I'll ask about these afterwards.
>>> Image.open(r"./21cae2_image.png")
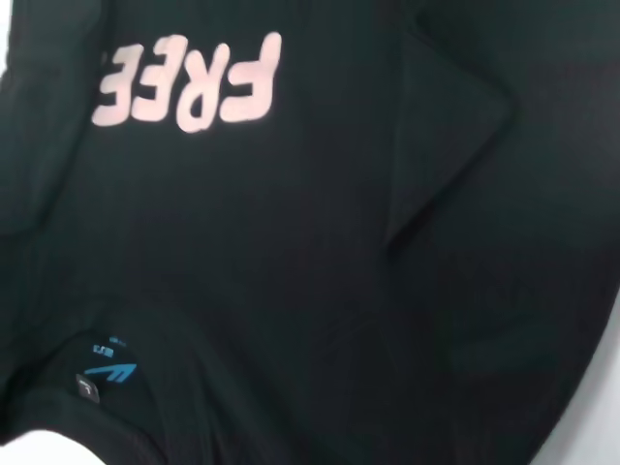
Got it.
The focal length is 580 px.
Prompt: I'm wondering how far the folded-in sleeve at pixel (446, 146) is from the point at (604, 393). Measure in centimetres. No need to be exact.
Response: Straight line: 10 cm.

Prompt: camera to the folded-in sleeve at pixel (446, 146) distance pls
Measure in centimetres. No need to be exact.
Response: It's 23 cm away.

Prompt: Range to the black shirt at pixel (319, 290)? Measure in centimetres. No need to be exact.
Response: I'd say 25 cm.

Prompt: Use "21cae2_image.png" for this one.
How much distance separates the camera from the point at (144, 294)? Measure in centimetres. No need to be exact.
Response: Close to 32 cm.

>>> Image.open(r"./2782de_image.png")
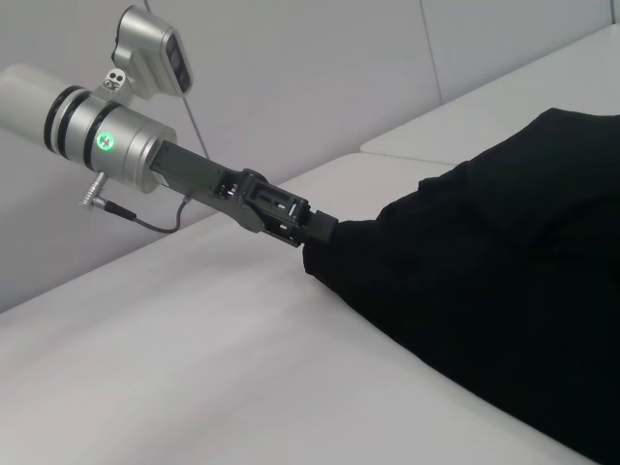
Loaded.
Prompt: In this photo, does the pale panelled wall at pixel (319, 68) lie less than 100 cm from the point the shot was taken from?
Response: Yes.

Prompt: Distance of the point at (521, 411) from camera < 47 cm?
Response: Yes.

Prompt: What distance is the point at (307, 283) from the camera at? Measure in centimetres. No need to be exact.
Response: Depth: 51 cm.

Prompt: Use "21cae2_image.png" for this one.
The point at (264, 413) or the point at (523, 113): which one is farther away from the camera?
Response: I'd go with the point at (264, 413).

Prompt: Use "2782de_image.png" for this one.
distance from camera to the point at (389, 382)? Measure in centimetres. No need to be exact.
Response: Looks like 35 cm.

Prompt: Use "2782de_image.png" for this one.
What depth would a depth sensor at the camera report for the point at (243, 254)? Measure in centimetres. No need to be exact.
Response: Maybe 62 cm.

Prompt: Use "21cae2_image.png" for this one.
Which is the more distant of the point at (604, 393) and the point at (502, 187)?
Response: The point at (502, 187) lies farther out.

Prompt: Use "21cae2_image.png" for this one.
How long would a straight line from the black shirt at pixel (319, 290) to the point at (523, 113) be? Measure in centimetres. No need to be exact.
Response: It's about 11 cm.

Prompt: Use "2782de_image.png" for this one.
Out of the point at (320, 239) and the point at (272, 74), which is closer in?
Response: The point at (320, 239) is the nearer one.

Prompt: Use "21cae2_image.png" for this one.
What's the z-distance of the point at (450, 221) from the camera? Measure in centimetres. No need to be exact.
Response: 23 cm from the camera.

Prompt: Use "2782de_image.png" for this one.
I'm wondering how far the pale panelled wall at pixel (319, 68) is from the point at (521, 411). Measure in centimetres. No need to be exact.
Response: About 63 cm, straight-line.

